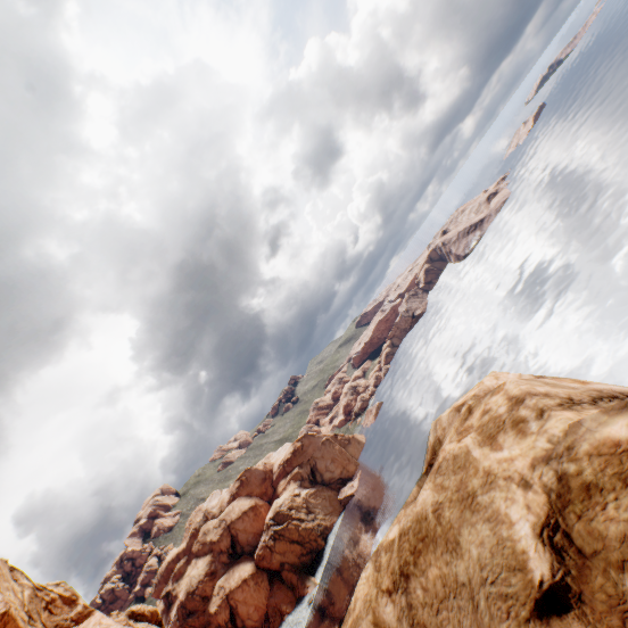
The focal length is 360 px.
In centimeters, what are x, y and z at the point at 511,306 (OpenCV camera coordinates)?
(4194, -138, 8020)

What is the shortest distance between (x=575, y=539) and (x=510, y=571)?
0.52 meters

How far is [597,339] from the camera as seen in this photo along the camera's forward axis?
49372mm

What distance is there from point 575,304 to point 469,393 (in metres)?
66.6

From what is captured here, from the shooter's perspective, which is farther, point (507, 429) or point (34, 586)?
point (34, 586)

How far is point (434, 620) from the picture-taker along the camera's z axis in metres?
3.17

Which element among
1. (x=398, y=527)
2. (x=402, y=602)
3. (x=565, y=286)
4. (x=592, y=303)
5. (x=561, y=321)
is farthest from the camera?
(x=565, y=286)

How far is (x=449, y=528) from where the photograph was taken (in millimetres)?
3322

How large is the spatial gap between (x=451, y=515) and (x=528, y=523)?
102cm

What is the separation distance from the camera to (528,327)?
6796cm

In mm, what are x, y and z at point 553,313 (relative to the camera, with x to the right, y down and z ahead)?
(39922, 67, 63149)

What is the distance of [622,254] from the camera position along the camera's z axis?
55.9 m

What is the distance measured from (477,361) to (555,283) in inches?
822

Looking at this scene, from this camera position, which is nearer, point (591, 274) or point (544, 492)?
point (544, 492)

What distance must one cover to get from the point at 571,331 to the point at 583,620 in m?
64.8

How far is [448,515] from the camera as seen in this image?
3.38 m

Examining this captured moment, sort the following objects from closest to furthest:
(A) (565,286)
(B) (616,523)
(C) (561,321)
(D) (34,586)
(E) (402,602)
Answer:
(B) (616,523)
(E) (402,602)
(D) (34,586)
(C) (561,321)
(A) (565,286)

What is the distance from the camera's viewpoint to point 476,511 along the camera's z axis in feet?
10.0

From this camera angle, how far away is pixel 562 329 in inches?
2282

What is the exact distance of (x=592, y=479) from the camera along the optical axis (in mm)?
2199

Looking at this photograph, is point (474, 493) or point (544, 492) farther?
point (474, 493)

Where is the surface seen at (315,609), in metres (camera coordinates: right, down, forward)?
(0.05, 62.72, 76.29)

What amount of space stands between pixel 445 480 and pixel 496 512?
1.00 m
